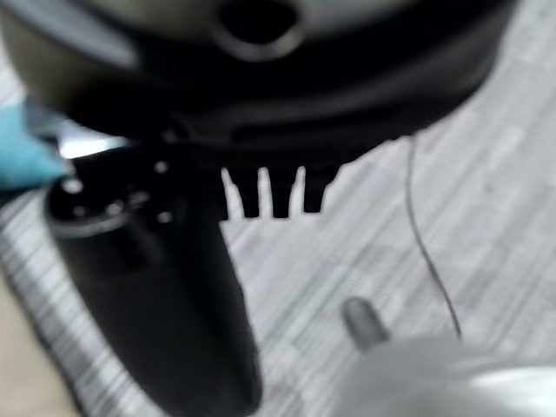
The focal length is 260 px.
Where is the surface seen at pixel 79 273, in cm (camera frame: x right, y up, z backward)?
(-4.9, -1.4, -6.5)

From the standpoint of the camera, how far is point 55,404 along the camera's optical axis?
0.51 m

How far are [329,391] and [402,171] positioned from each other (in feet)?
1.74

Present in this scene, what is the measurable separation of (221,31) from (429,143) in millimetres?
768

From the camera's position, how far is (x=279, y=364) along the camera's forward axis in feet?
1.84

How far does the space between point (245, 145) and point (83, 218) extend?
0.143ft

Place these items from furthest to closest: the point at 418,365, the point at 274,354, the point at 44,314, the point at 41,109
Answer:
1. the point at 44,314
2. the point at 274,354
3. the point at 418,365
4. the point at 41,109

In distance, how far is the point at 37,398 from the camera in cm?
48.4

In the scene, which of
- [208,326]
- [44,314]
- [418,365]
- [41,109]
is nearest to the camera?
[41,109]

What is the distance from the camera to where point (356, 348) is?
55.0 centimetres

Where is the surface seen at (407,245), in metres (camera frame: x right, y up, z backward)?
(0.298, -0.063, -0.604)

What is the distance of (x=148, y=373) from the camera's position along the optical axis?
0.276ft

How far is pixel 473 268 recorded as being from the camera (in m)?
0.57

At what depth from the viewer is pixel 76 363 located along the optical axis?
24.61 inches

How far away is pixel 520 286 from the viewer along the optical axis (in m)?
0.55

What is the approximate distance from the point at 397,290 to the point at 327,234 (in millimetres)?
195

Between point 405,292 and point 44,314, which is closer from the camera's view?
point 405,292

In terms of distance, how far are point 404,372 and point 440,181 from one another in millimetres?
525

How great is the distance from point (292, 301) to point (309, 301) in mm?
40

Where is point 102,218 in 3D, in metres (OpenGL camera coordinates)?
(-0.042, 0.000, -0.062)

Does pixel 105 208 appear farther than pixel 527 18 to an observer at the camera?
No

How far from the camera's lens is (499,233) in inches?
23.05

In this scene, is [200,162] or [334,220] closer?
[200,162]
